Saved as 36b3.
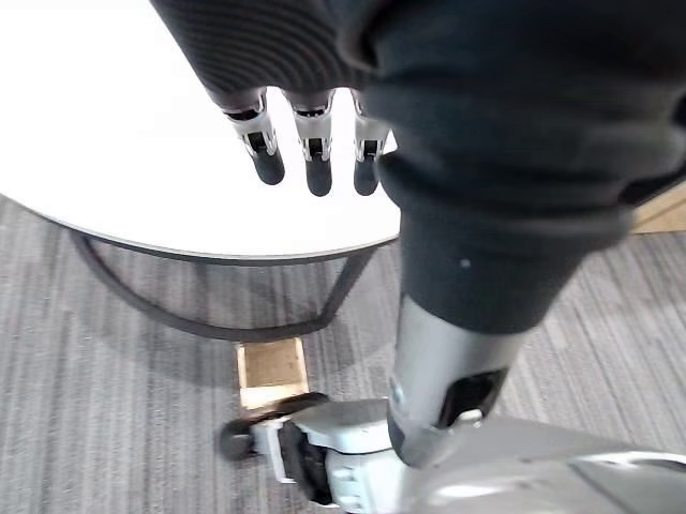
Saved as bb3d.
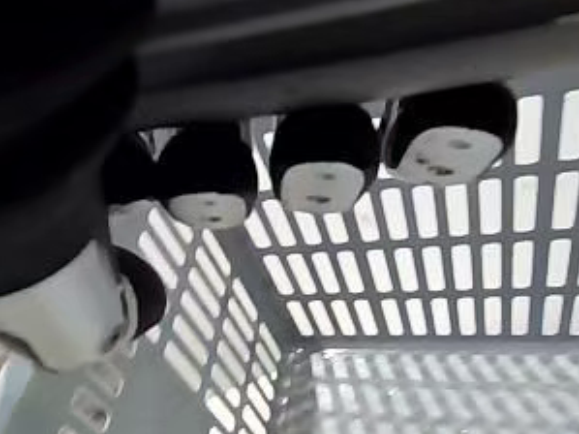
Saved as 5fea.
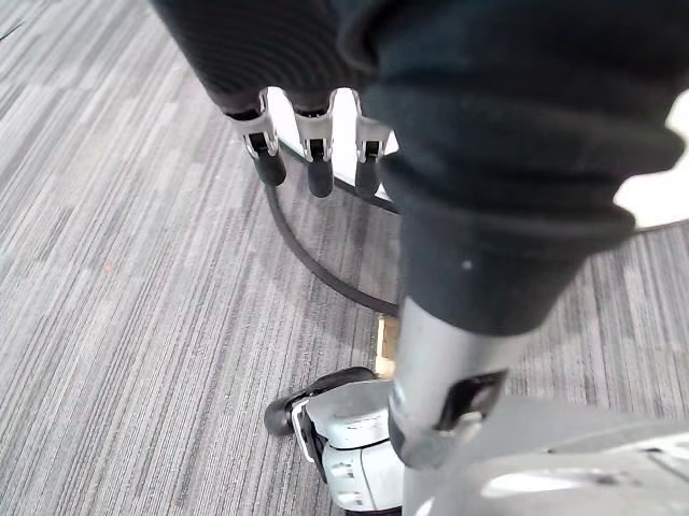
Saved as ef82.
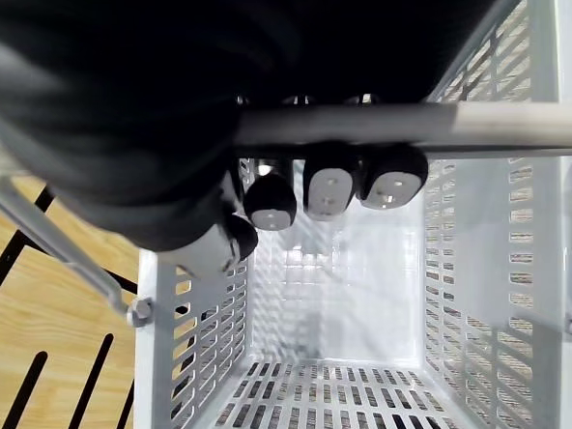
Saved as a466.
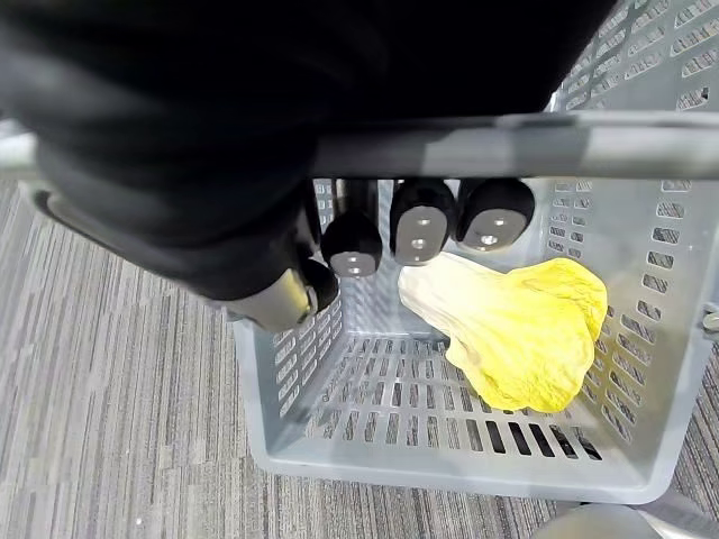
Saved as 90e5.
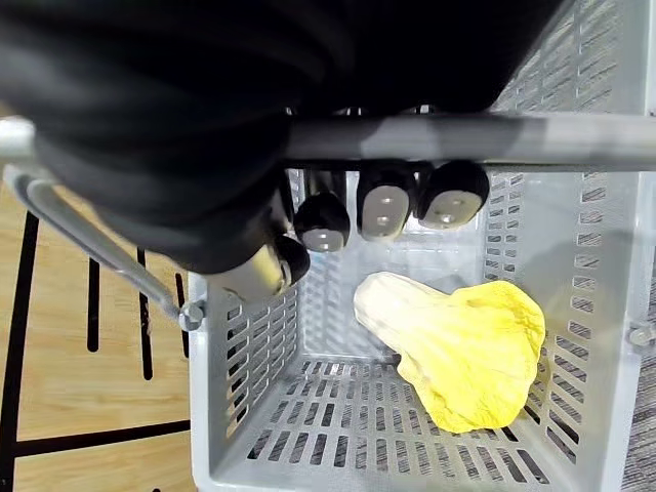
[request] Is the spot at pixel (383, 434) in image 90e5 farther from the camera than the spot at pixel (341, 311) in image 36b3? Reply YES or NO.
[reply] NO
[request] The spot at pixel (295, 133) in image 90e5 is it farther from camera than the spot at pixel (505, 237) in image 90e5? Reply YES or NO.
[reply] NO
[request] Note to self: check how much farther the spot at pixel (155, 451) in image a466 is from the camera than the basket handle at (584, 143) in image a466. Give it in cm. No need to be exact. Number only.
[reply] 79
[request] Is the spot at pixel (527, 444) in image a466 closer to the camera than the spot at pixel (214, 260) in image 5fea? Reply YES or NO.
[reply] YES
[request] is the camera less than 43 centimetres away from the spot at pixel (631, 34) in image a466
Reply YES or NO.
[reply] YES
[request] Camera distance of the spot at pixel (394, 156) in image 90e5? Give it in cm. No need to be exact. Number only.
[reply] 7
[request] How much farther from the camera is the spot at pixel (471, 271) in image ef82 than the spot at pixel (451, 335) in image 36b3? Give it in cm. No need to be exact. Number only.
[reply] 17
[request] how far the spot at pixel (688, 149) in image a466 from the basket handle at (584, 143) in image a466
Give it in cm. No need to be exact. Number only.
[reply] 2
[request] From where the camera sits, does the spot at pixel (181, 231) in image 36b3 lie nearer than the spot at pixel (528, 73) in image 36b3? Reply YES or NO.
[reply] NO
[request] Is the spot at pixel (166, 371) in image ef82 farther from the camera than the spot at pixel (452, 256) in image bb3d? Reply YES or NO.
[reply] NO
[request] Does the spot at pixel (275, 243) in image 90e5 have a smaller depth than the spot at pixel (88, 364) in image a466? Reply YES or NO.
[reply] YES
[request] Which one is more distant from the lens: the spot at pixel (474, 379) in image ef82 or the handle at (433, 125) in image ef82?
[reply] spot at pixel (474, 379) in image ef82
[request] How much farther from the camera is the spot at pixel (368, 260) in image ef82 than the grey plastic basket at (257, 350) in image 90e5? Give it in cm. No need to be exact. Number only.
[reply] 10
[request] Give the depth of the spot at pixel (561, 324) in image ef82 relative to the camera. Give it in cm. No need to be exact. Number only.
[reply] 16
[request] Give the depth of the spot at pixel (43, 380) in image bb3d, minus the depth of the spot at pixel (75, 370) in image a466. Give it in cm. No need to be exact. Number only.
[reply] -89
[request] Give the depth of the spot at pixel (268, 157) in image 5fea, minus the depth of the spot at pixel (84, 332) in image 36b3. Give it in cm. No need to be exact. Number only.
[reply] -41
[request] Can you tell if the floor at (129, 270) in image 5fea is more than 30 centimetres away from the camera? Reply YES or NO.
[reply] YES
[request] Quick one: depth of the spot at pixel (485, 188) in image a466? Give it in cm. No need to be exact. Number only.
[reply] 8
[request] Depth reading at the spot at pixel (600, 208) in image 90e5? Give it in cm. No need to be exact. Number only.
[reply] 18
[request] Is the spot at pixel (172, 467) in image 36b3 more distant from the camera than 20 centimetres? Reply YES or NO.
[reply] YES
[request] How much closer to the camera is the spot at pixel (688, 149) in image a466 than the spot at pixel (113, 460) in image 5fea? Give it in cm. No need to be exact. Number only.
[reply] 46
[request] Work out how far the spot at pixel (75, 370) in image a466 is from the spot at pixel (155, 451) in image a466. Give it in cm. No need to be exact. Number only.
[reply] 45
